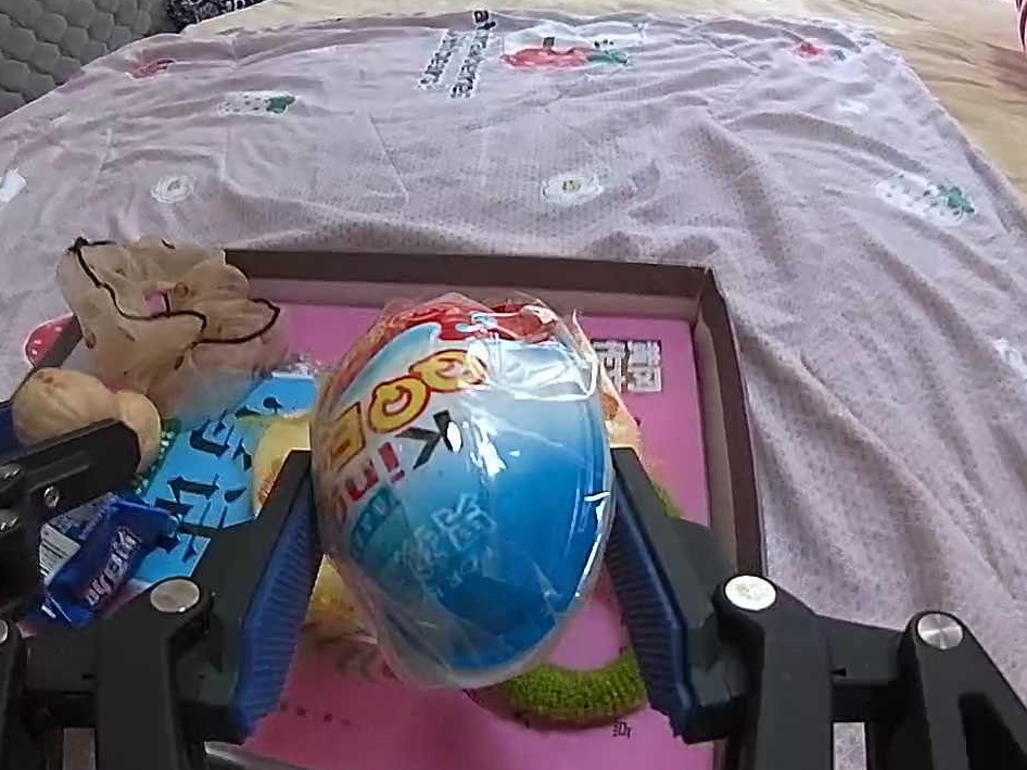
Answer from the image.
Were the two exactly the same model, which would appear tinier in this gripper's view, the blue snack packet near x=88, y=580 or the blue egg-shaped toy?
the blue snack packet
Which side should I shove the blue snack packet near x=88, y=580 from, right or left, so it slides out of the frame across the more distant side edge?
left
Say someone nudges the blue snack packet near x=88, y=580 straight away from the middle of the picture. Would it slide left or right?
left
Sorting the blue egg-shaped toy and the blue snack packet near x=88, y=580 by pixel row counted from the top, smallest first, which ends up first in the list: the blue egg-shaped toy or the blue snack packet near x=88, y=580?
the blue egg-shaped toy
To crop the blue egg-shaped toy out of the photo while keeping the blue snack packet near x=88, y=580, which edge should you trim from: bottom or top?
top
